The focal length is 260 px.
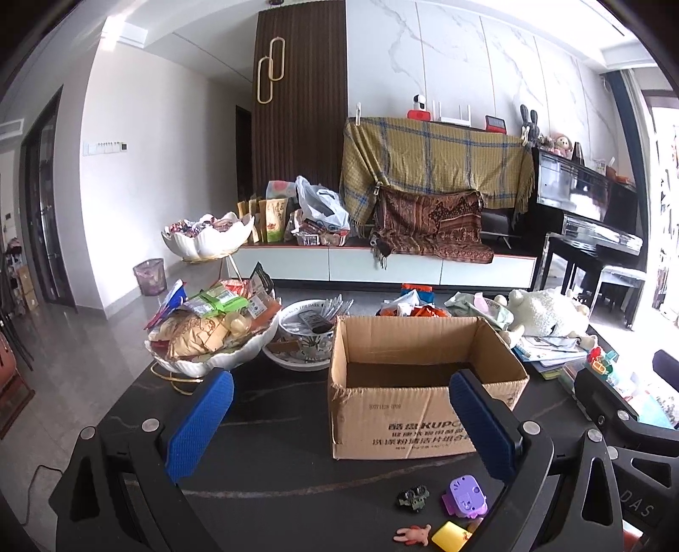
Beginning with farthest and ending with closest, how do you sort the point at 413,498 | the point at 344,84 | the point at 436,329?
1. the point at 344,84
2. the point at 436,329
3. the point at 413,498

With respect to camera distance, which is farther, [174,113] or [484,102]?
[174,113]

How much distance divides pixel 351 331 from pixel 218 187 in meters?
3.518

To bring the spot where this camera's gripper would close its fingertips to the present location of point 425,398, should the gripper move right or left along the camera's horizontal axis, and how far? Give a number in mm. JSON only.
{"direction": "right", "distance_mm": 88}

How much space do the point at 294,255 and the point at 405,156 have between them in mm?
898

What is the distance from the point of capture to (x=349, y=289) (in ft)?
5.071

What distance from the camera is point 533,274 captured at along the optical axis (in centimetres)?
134.9

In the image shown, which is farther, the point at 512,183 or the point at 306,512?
the point at 512,183

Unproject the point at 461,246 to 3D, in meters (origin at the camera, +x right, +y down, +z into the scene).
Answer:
(0.739, -0.298, 1.457)

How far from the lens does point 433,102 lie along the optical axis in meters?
1.312

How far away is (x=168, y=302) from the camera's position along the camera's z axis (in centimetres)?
40.7

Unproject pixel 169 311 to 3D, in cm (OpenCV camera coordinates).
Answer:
(-31.9, 3.1, 41.5)

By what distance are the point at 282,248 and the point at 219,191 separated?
239.4 cm

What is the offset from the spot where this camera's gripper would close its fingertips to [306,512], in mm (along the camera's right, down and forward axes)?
(-41, 235, 110)

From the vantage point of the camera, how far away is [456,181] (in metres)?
1.403

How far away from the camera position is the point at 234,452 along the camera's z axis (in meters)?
0.318

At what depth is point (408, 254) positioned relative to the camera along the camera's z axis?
141.1 cm

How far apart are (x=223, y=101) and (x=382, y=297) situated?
3498 millimetres

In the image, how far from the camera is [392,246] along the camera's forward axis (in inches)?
55.98

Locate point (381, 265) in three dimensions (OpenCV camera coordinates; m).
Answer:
(0.233, -0.167, 1.447)

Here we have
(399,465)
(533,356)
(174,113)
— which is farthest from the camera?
(174,113)

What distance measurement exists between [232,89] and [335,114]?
107.03 inches

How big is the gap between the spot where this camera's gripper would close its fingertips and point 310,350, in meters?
0.373

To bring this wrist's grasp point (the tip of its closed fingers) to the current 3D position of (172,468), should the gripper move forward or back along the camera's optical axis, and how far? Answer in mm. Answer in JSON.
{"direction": "back", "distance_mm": 77}

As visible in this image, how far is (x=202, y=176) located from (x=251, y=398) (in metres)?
3.193

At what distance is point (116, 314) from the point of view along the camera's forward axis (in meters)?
1.553
